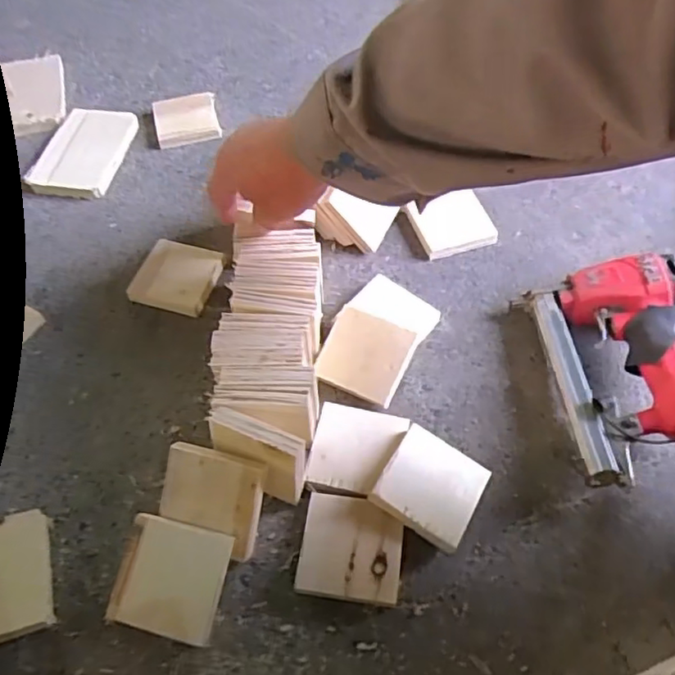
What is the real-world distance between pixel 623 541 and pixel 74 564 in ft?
1.385

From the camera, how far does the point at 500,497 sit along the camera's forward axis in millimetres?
483

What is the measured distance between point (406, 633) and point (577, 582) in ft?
0.434

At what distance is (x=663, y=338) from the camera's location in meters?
0.496

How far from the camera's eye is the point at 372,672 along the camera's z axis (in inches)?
16.51

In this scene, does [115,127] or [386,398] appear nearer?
[386,398]

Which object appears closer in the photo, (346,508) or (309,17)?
(346,508)

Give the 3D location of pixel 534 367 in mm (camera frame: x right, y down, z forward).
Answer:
(177, 27, 546)

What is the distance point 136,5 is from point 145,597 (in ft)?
2.691

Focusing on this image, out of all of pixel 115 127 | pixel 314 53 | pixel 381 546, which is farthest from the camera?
pixel 314 53

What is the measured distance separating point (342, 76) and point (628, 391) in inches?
14.19

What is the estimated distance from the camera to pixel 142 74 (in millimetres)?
797

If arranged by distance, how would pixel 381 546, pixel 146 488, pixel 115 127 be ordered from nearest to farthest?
1. pixel 381 546
2. pixel 146 488
3. pixel 115 127

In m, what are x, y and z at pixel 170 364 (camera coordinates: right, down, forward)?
(-0.154, 0.025, 0.562)

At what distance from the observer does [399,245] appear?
2.057ft

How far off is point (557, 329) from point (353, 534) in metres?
0.248

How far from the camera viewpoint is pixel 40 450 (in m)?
0.522

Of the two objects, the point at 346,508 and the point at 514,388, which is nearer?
the point at 346,508

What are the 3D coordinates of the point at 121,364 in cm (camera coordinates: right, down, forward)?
(-20.0, 2.5, 56.4)

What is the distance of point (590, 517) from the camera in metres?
0.475

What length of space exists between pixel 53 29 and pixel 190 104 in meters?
0.289

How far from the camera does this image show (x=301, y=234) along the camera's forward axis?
54.4 cm

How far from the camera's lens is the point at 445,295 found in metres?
0.593
